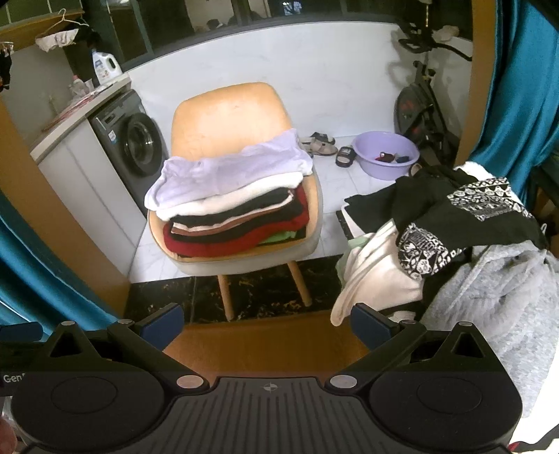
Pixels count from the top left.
Which sits further from the lens, the spot at pixel x=270, y=57 or the spot at pixel x=362, y=204?
(A) the spot at pixel x=270, y=57
(B) the spot at pixel x=362, y=204
Answer:
A
For this image, is the spot at pixel x=125, y=131 less than 7.1 feet away from the camera?
(A) Yes
(B) No
Answer:
A
What depth does the camera see the spot at pixel x=410, y=119 at?
(A) 4.9 feet
(B) 9.1 feet
Answer:
A
camera to the spot at pixel x=77, y=130 distance pls
(A) 3.5 feet
(B) 7.2 feet
(C) 1.7 feet
(D) 14.6 feet
Answer:
A
which one closer to camera, the spot at pixel x=412, y=398 or the spot at pixel x=116, y=75?
(A) the spot at pixel x=412, y=398
(B) the spot at pixel x=116, y=75
Answer:
A
